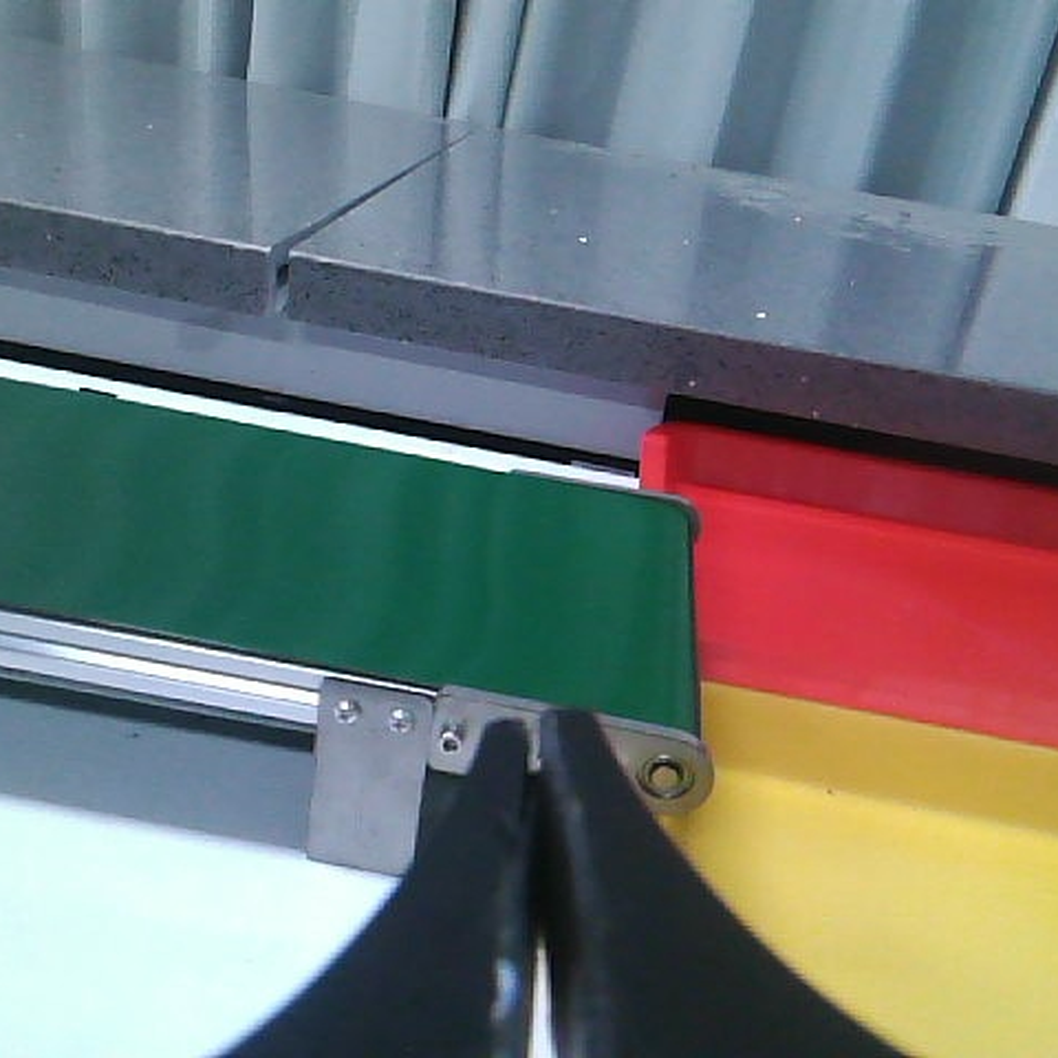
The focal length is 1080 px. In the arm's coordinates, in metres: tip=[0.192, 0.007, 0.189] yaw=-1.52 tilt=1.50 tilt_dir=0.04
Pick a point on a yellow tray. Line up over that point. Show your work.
Yellow tray: pixel (895, 907)
Where the gripper would land: below the image
Gap right in the image ≈ 0.134 m
Gap up in the image ≈ 0.173 m
Image right, in the arm's axes = (cos(yaw), sin(yaw)) = (cos(-1.52), sin(-1.52)) = (0.051, -0.999)
Image up, in the arm's axes = (-sin(yaw), cos(yaw)) = (0.999, 0.051)
Move = gap right · image right + gap up · image up = 0.134 · (0.051, -0.999) + 0.173 · (0.999, 0.051) = (0.180, -0.125) m
New position = tip + move = (0.192, 0.007) + (0.180, -0.125) = (0.372, -0.118) m
Distance to move = √(0.180² + (-0.125)²) = 0.219 m
Lined up before moving (within 0.02 m)? 0.219 ≥ 0.02, so no
